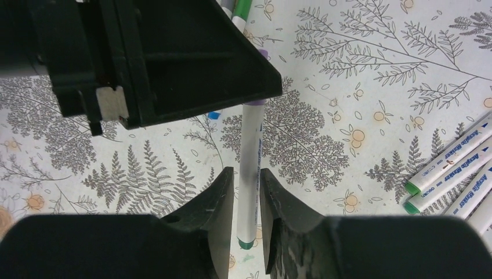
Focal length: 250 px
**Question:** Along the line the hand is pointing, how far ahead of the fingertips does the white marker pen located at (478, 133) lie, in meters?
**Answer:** 0.055 meters

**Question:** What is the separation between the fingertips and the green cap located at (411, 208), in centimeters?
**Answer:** 16.3 centimeters

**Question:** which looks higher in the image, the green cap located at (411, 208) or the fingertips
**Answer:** the fingertips

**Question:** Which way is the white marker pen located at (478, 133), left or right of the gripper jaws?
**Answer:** right

